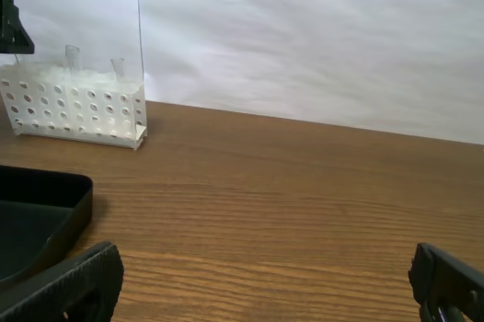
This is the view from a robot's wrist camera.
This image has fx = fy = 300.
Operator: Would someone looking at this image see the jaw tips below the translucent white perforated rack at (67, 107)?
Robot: Yes.
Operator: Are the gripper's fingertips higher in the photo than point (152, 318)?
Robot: Yes.
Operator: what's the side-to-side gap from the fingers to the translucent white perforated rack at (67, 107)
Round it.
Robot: Left: 12 in.
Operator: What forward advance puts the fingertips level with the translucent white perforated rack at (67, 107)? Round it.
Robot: 12 in.
